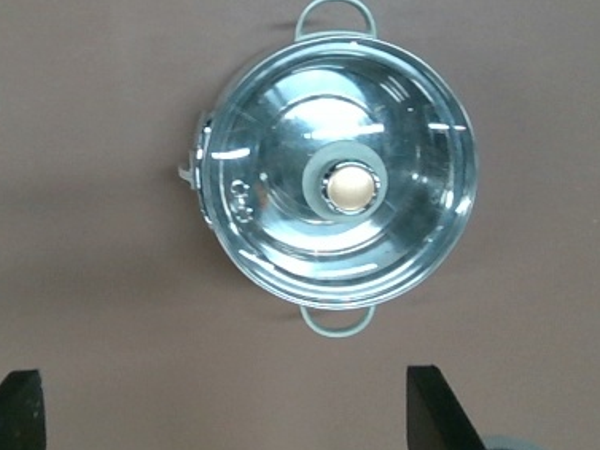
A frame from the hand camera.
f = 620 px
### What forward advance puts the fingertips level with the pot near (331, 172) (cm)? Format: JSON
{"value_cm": 32.2}

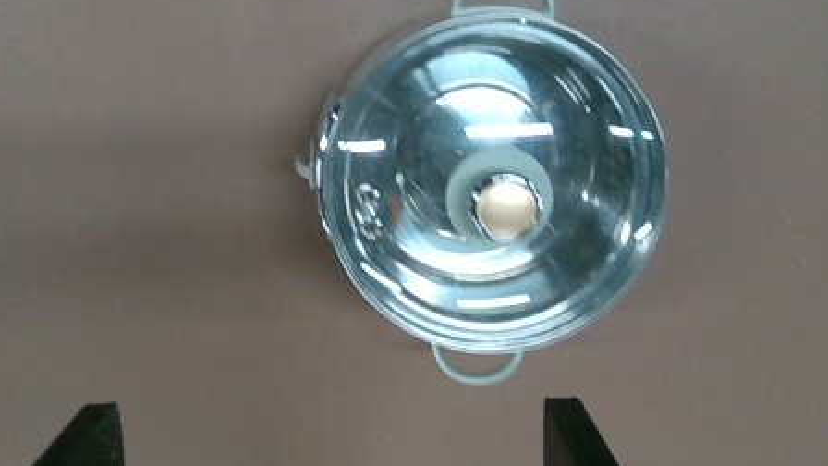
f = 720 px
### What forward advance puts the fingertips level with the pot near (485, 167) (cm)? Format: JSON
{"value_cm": 29.6}

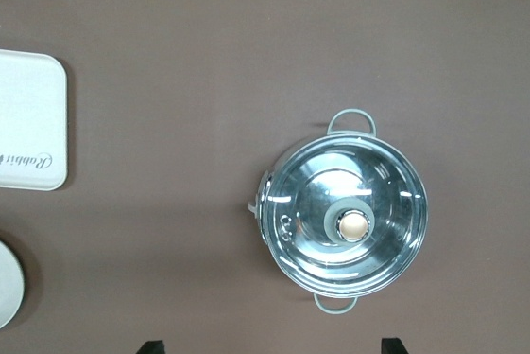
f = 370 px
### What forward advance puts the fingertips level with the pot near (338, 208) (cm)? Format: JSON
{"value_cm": 33.0}

